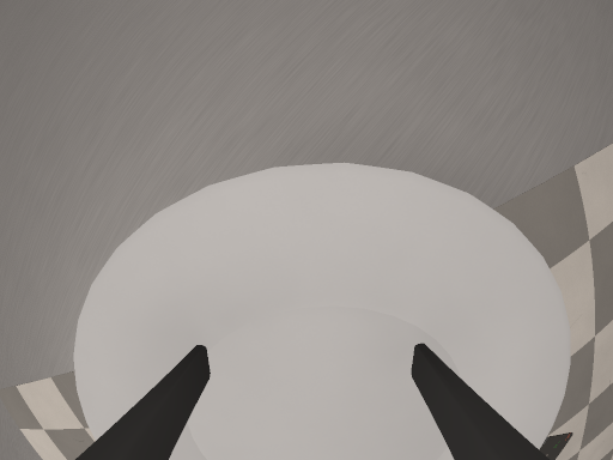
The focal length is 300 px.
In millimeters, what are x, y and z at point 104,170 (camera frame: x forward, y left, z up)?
(104, 83, 24)

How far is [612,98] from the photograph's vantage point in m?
0.092

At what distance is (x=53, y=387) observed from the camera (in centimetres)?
11.7

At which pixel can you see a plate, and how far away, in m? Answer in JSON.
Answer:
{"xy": [325, 315], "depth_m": 0.102}

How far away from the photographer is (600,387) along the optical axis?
0.109 meters

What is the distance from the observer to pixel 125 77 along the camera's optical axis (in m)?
0.099

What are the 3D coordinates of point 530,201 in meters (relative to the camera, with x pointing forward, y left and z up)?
(0.100, -0.092, 0.011)

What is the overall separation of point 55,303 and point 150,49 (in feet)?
0.416

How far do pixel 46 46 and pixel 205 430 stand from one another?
211 millimetres

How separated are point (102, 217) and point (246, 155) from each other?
0.067m

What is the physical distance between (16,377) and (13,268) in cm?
8.7

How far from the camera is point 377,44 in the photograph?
0.315ft

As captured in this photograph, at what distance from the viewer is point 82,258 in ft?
0.354

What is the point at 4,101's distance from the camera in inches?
3.97

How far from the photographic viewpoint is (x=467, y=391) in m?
0.063
